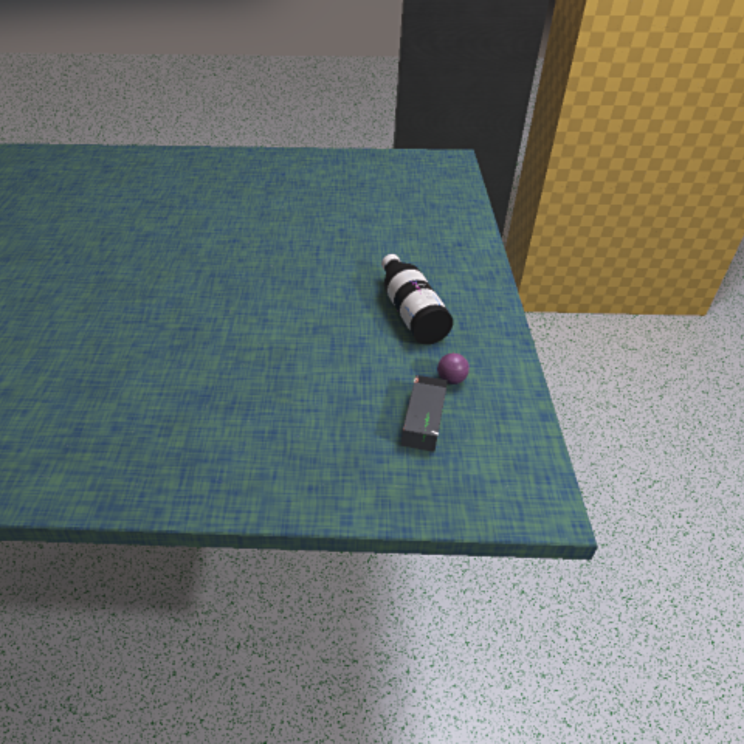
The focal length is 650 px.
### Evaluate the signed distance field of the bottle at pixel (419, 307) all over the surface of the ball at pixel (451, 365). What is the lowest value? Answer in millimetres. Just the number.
59

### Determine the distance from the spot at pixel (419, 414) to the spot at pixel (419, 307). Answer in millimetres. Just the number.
191

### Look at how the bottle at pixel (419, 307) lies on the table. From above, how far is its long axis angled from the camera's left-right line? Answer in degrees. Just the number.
71

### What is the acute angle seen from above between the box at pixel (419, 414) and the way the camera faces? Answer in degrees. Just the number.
10

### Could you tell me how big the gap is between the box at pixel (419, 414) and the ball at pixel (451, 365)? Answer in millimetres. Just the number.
13

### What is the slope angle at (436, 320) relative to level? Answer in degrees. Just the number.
89

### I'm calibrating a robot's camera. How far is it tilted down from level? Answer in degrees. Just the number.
41

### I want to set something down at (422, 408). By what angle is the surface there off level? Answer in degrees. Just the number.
0

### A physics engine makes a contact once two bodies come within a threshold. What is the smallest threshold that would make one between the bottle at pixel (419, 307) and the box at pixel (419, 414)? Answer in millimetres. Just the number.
92

